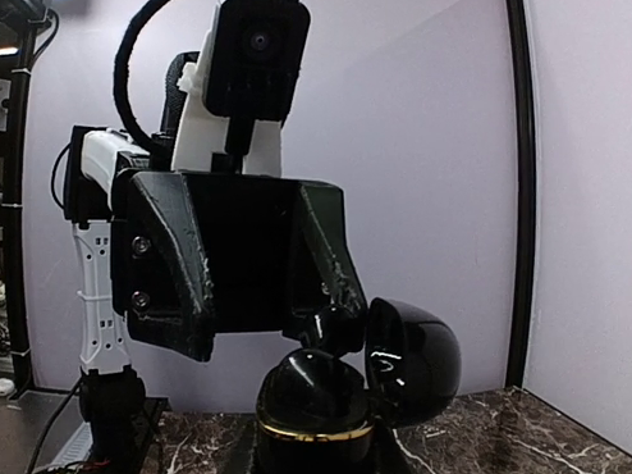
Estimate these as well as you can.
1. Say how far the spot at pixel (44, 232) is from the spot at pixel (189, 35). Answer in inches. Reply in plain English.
Just about 18 inches.
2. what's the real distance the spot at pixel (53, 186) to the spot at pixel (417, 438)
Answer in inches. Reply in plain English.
Roughly 30 inches.
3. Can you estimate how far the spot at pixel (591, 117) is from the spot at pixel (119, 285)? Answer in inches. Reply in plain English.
I get 31 inches.
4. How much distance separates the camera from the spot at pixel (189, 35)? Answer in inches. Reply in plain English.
About 29 inches.
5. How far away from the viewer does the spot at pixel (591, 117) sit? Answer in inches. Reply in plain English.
About 26 inches from the camera.
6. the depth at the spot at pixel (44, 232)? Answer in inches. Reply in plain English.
I'd estimate 28 inches.
